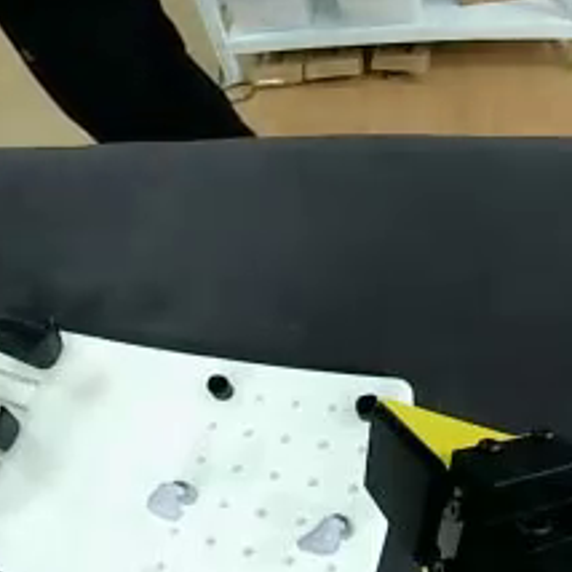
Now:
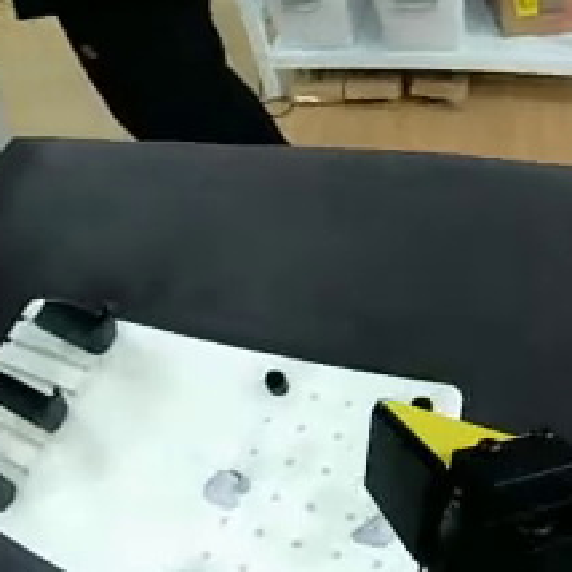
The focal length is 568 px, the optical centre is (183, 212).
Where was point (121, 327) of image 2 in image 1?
[68, 339]
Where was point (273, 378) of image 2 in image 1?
[217, 382]
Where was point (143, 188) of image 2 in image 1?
[86, 194]
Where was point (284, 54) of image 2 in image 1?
[242, 39]
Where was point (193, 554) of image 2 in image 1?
[148, 566]
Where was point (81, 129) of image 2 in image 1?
[37, 136]
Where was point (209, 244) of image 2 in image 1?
[152, 247]
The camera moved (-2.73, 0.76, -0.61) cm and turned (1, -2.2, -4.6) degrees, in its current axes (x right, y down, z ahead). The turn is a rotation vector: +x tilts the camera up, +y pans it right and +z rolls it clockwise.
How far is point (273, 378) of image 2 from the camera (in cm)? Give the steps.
Same point in image 1: (217, 382)
Lens distortion: too large to triangulate
Depth by eye ≈ 28.7 cm
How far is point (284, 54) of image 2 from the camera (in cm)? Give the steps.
Same point in image 1: (242, 39)
Lens distortion: too large to triangulate
Depth by eye ≈ 172.8 cm
